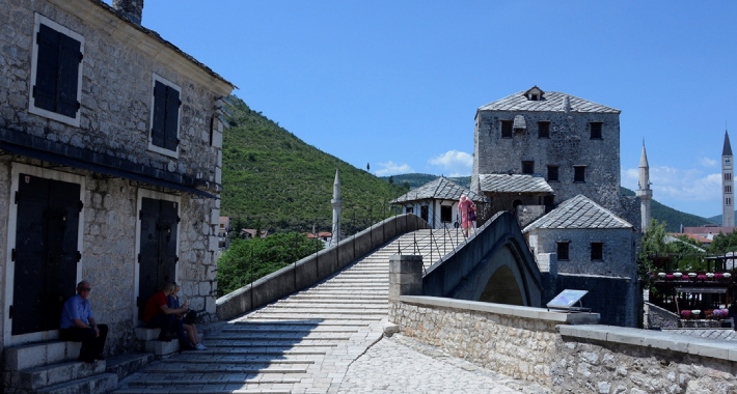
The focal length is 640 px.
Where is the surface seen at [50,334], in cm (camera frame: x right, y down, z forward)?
(-428, 185, 868)

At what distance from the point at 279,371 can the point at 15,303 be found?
3882 millimetres

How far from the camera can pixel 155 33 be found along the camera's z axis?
11148 mm

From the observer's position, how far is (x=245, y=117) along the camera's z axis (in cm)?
7888

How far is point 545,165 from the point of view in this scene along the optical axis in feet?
145

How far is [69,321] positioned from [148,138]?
3.59 metres

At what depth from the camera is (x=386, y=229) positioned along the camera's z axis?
21.5 meters

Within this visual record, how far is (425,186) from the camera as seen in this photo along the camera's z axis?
33219 mm

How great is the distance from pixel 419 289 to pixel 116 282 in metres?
5.98

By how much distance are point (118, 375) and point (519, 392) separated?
225 inches

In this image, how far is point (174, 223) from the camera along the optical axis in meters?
12.0

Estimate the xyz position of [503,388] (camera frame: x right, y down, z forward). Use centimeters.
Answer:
(184, 261, 877)

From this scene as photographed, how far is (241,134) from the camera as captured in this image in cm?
7144

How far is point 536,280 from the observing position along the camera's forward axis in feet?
98.5

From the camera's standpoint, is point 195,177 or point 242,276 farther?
point 242,276

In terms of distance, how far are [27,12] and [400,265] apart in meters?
7.98

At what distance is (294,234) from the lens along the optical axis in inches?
1432

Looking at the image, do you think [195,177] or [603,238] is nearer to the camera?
[195,177]

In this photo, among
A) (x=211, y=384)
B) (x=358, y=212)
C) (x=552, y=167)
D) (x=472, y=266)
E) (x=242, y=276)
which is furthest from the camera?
(x=358, y=212)

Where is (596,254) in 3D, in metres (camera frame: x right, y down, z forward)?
(13.09, 3.31, 37.03)

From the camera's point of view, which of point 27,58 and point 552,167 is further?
point 552,167

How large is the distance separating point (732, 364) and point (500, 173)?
3903cm

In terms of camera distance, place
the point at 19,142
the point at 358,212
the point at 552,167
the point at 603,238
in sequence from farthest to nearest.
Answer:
the point at 358,212
the point at 552,167
the point at 603,238
the point at 19,142
